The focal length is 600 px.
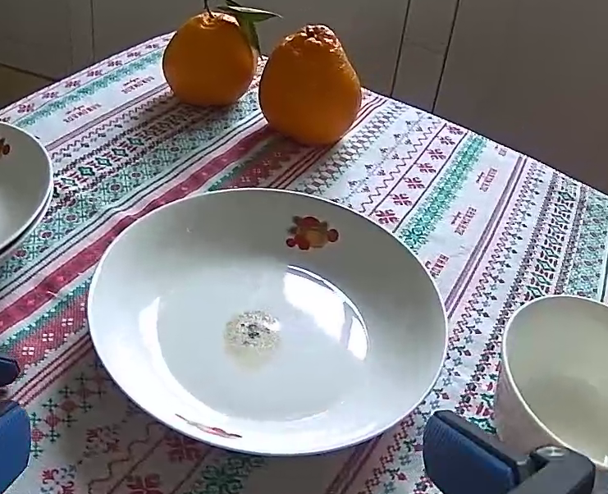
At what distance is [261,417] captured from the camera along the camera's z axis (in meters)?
0.275

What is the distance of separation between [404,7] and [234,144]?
27.59 inches

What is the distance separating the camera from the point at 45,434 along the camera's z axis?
0.828ft

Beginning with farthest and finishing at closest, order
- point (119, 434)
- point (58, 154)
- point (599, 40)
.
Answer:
point (599, 40) > point (58, 154) > point (119, 434)

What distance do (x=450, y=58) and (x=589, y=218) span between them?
2.153 ft

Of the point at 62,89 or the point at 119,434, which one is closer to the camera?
the point at 119,434

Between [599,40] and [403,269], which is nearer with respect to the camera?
[403,269]

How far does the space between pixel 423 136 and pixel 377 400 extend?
30.0cm

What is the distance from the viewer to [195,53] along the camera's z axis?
18.48 inches

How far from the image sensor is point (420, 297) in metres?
0.320

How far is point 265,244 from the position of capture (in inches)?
14.27

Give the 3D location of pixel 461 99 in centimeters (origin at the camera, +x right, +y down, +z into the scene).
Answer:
(29.2, -26.8, 107.5)

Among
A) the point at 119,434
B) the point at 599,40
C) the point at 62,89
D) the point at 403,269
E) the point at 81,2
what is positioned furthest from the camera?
the point at 81,2

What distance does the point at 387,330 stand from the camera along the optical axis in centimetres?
32.1

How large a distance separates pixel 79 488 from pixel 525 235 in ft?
1.124

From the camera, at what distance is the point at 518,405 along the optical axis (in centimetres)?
24.6

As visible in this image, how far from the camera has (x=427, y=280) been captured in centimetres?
32.4

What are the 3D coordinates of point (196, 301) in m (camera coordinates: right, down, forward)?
(-0.059, 0.030, 0.331)

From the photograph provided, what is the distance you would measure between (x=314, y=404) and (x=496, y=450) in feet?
0.608

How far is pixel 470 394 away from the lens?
0.310 meters

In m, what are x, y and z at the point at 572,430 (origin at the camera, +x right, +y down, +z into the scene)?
(0.146, 0.095, 0.296)

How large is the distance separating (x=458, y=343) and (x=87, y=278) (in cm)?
21.4

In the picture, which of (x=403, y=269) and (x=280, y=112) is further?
(x=280, y=112)
